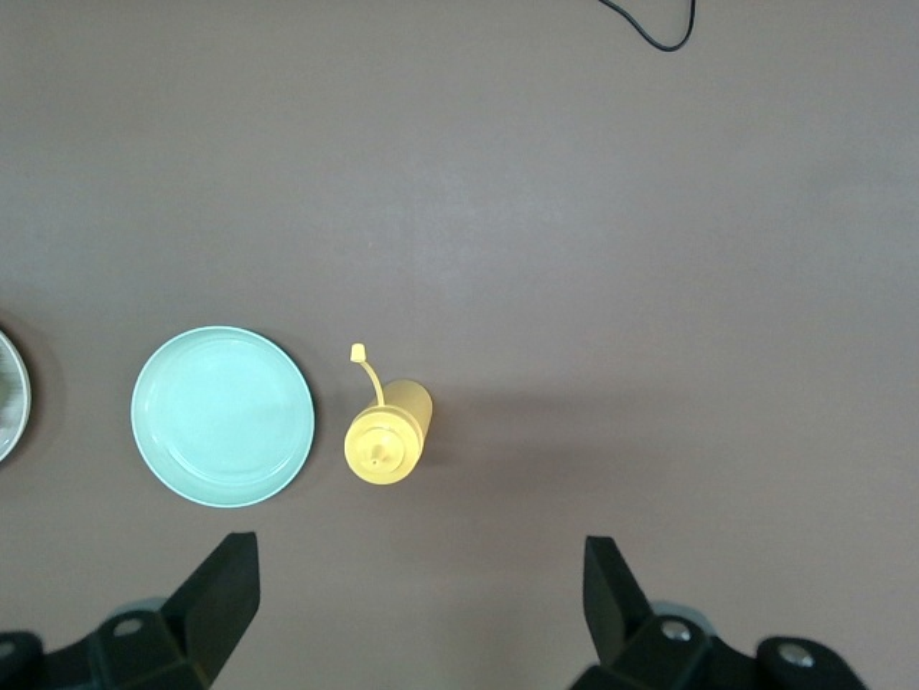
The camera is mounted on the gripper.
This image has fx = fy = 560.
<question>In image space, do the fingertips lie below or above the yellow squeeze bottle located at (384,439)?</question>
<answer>below</answer>
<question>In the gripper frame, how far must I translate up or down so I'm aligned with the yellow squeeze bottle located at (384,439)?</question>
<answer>4.4 cm down</answer>
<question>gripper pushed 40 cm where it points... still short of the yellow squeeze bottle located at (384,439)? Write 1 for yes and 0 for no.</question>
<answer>0</answer>
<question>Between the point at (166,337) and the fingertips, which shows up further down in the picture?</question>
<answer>the fingertips</answer>
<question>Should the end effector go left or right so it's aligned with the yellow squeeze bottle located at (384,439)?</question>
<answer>left</answer>
